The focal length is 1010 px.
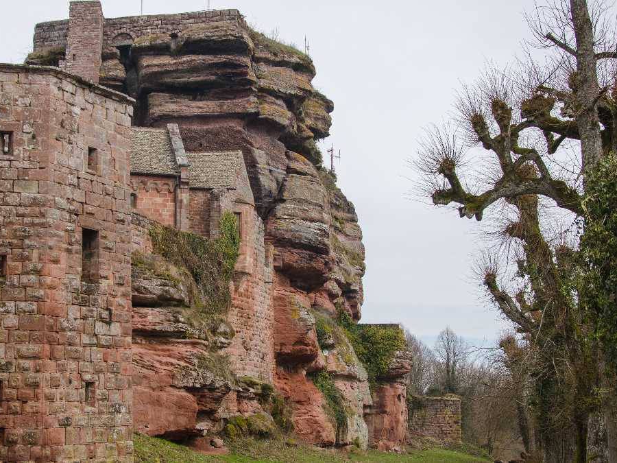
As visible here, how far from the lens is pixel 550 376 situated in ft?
90.5

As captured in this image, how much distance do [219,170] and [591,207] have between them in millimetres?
16994

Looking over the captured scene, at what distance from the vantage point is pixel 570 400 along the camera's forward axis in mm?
26065

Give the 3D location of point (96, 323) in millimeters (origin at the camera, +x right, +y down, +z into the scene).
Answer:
(-3398, 1472, 16200)

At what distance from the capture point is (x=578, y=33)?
1991cm

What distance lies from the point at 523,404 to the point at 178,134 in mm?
15370

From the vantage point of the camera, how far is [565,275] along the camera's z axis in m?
25.2

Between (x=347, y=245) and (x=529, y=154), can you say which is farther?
(x=347, y=245)

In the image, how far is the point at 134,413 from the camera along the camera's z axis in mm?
23622

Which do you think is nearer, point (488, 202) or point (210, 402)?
point (488, 202)

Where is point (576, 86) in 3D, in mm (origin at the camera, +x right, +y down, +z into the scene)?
(5486, -2971, 20467)

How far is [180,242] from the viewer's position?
1123 inches

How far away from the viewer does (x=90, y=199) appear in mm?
16485

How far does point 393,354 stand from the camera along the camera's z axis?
4643 cm

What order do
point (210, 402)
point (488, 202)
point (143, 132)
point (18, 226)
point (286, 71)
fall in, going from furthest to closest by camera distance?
point (286, 71), point (143, 132), point (210, 402), point (488, 202), point (18, 226)

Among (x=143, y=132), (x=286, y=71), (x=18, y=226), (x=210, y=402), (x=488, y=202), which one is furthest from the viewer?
(x=286, y=71)

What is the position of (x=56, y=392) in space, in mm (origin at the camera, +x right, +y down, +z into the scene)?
(-3824, 2435, 15365)

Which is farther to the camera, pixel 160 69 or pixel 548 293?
pixel 160 69

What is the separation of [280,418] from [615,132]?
16.5 m

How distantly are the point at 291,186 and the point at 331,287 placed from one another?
525cm

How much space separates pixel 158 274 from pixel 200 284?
11.3 ft

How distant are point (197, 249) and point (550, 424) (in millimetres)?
11258

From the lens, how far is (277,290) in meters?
36.7
